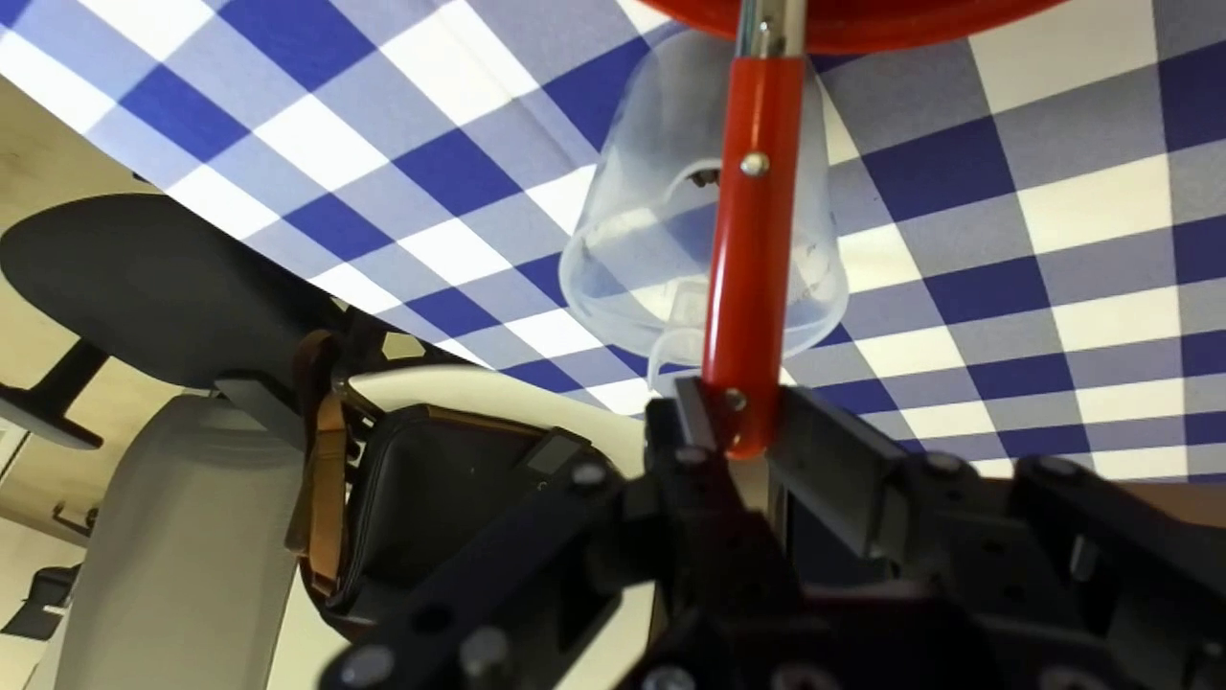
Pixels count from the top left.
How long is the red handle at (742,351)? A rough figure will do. Probably 9 centimetres.
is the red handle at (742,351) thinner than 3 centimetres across yes
